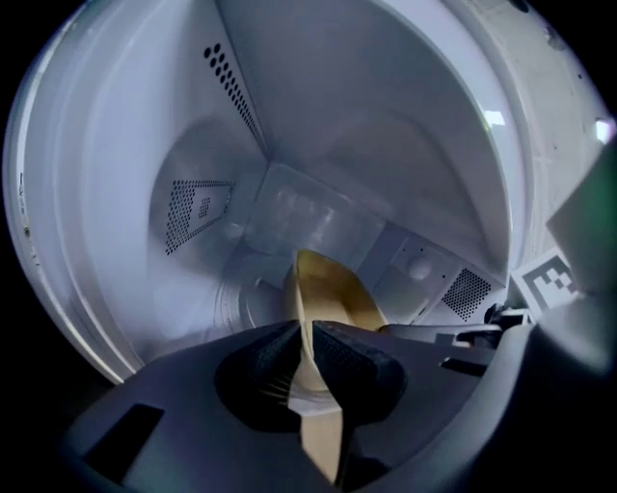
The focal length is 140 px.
Q1. whether point (365, 222) is farther from the viewer than point (324, 279)
True or false?
A1. true

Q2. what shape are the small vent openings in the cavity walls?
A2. round holes

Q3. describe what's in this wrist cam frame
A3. A dark gripper with black finger pads holds a tan, curved-edged item inside a pale cavity with perforated vents that looks like a microwave interior, with part of a black-and-white marker at the right.

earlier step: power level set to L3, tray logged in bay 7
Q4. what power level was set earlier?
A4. L3

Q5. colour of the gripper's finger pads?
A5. black

